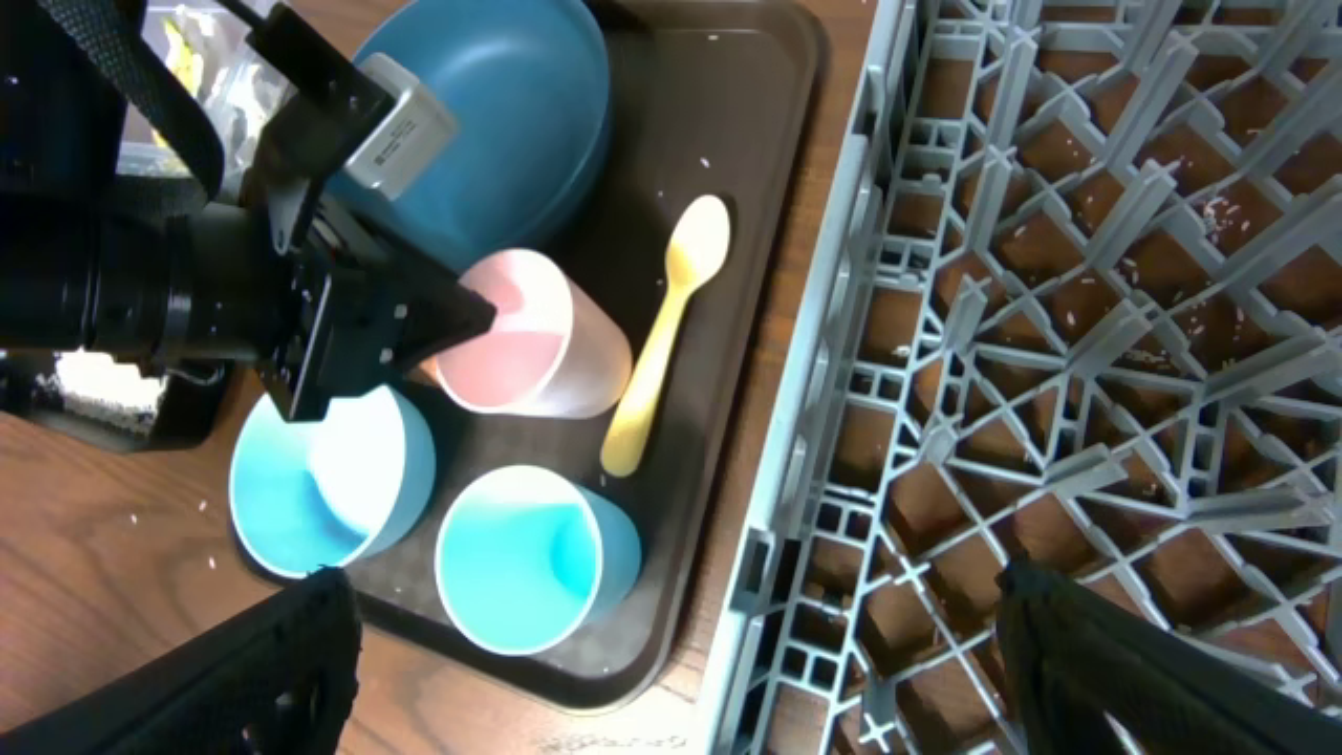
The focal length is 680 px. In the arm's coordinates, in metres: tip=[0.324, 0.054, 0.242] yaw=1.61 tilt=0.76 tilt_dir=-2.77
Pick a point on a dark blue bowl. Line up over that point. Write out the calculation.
Dark blue bowl: at (506, 55)
Going straight down, the gripper lands at: (820, 588)
Offset right in the picture ≈ -0.187 m
Offset up in the picture ≈ 0.337 m
Picture right, in the arm's axes = (cos(yaw), sin(yaw)) = (cos(1.61), sin(1.61)) = (-0.039, 0.999)
Picture up, in the arm's axes = (-sin(yaw), cos(yaw)) = (-0.999, -0.039)
Move = offset right × picture right + offset up × picture up = -0.187 × (-0.039, 0.999) + 0.337 × (-0.999, -0.039) = (-0.329, -0.200) m
Goal = tip + move = (0.324, 0.054) + (-0.329, -0.200) = (-0.005, -0.146) m
Length of the move = √((-0.329)² + (-0.200)²) = 0.385 m
Lined up before moving (within 0.02 m)? 0.385 ≥ 0.02, so no
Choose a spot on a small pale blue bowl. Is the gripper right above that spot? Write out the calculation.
Small pale blue bowl: at (332, 475)
Going straight down, the gripper lands at: (820, 588)
Offset right in the picture ≈ -0.293 m
Offset up in the picture ≈ 0.063 m
Picture right, in the arm's axes = (cos(yaw), sin(yaw)) = (cos(1.61), sin(1.61)) = (-0.039, 0.999)
Picture up, in the arm's axes = (-sin(yaw), cos(yaw)) = (-0.999, -0.039)
Move = offset right × picture right + offset up × picture up = -0.293 × (-0.039, 0.999) + 0.063 × (-0.999, -0.039) = (-0.052, -0.295) m
Goal = tip + move = (0.324, 0.054) + (-0.052, -0.295) = (0.272, -0.241) m
Length of the move = √((-0.052)² + (-0.295)²) = 0.300 m
Lined up (within 0.02 m)? 0.300 ≥ 0.02, so no
